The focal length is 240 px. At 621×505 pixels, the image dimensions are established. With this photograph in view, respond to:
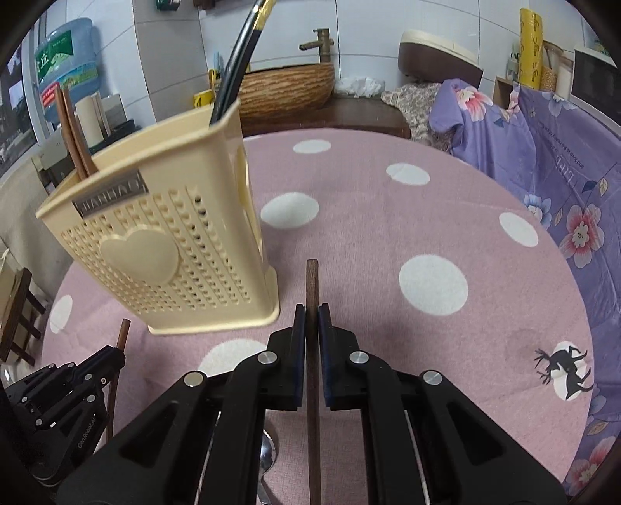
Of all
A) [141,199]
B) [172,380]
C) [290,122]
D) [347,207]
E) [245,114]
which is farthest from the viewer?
[245,114]

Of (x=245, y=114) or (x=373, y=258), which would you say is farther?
(x=245, y=114)

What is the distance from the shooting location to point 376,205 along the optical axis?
0.923ft

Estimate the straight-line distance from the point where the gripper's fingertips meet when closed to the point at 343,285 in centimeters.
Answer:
8.4

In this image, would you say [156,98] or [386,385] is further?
[156,98]

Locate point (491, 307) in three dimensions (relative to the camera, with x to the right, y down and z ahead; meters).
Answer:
(0.167, 0.053, 0.172)

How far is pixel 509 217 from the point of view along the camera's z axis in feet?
0.822

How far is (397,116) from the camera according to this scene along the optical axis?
569 millimetres

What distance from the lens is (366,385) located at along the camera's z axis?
6.6cm

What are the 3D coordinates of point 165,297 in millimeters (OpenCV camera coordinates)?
(-105, 34, 146)

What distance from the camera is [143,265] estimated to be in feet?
0.382

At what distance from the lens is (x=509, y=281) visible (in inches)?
7.31

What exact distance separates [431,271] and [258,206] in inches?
8.63

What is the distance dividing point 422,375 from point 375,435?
30 millimetres

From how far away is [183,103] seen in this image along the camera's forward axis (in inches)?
27.78

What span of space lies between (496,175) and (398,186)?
34.6 cm

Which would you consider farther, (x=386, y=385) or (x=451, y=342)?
(x=451, y=342)

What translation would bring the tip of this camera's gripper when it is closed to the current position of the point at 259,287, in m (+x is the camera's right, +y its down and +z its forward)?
(-0.036, -0.012, 0.027)

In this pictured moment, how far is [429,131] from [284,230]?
1.540 ft

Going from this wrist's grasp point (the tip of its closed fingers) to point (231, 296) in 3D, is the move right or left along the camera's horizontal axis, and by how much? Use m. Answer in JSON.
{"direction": "left", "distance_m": 0.056}

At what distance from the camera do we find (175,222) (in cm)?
10.0

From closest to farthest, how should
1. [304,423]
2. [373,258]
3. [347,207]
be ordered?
[304,423], [373,258], [347,207]

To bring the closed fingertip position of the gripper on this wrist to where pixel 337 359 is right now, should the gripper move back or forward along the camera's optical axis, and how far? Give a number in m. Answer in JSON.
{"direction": "back", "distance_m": 0.049}

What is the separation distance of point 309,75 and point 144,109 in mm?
581

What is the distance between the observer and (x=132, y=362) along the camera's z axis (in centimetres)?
15.9

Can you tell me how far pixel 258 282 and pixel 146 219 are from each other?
0.082 meters

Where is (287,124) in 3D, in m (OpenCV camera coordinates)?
(-0.059, -0.313, 0.536)
